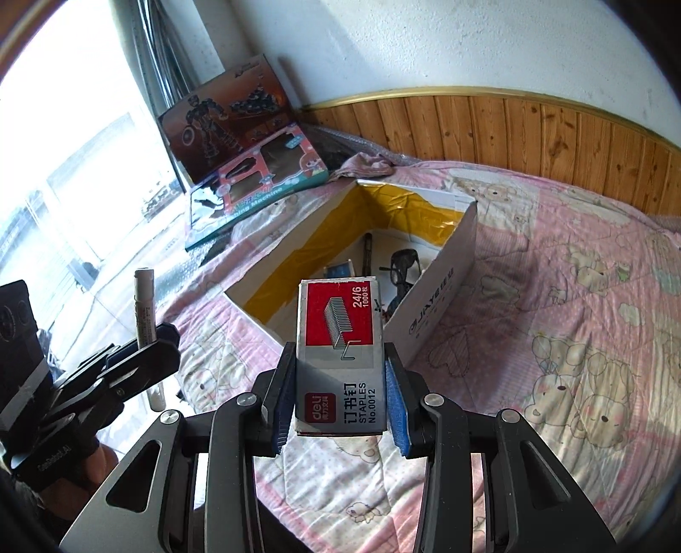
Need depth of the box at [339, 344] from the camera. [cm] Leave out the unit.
10.8

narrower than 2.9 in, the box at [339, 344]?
yes

